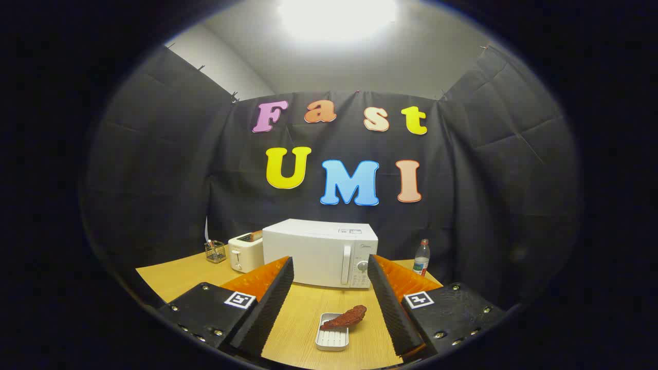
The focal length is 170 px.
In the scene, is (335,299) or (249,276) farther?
(335,299)

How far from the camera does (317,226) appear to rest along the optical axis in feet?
2.224

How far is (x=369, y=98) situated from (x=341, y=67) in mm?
1286

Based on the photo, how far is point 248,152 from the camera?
41.40 inches

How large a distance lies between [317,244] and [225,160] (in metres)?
1.000

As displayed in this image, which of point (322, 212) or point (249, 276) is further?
point (322, 212)

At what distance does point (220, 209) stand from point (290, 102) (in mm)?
1058

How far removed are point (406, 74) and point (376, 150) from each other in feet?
6.013

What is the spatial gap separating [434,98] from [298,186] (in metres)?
1.435

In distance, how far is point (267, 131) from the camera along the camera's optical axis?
1.080 m

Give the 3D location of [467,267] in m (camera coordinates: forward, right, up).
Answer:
(0.625, 0.741, -0.487)

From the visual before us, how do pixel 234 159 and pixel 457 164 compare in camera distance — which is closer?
pixel 457 164

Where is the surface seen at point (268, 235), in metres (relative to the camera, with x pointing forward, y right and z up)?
(0.525, -0.226, -0.171)

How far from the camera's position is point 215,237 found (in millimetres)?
953

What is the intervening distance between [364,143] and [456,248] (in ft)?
3.155

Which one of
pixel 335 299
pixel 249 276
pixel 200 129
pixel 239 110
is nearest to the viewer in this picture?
pixel 249 276

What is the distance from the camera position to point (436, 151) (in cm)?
95.0

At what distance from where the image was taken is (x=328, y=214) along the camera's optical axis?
3.175ft

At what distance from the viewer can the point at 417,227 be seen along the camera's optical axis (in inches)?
35.84

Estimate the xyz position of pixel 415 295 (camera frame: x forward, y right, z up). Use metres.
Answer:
(0.066, 0.044, -0.064)

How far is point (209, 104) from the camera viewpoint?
2.792 ft

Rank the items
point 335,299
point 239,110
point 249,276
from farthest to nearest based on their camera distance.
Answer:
point 239,110 > point 335,299 > point 249,276

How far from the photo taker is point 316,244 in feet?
1.659
